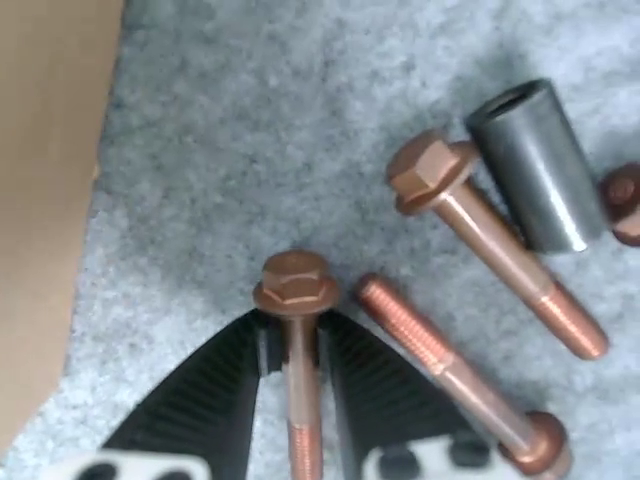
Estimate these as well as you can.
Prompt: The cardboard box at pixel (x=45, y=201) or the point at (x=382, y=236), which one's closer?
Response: Pretty sure it's the cardboard box at pixel (x=45, y=201).

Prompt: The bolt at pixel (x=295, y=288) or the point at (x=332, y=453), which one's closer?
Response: Pretty sure it's the bolt at pixel (x=295, y=288).

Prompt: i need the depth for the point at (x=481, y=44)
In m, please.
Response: Around 0.10 m.

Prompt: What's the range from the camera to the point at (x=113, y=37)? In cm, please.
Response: Approximately 9 cm.

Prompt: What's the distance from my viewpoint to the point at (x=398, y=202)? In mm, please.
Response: It's 100 mm away.

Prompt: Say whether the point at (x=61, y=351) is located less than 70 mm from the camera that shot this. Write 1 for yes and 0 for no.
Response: 0

